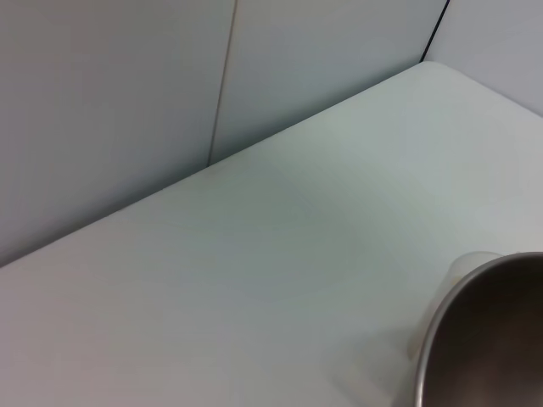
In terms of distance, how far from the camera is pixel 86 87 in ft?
1.06

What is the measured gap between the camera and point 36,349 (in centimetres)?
31.4

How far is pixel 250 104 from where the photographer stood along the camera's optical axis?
0.47m

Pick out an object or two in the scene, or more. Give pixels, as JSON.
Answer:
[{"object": "grain cup", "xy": [454, 275]}]

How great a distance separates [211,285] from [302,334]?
7.3cm

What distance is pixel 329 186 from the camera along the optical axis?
477 mm

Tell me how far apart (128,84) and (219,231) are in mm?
132

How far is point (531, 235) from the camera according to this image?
0.48 meters

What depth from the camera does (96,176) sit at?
1.247ft

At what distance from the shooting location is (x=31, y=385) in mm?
298

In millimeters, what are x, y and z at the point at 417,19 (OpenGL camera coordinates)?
(184, 227, -635)

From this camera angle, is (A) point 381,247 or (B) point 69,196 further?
(A) point 381,247

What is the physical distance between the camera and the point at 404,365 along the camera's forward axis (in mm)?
354

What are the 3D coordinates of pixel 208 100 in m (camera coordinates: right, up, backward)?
(-0.047, 0.086, -0.421)

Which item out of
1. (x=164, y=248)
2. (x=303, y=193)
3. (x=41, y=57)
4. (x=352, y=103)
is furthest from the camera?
(x=352, y=103)

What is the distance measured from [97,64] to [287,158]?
0.718 ft

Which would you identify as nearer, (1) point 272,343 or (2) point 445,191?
(1) point 272,343

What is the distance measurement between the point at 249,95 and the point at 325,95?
0.14 meters
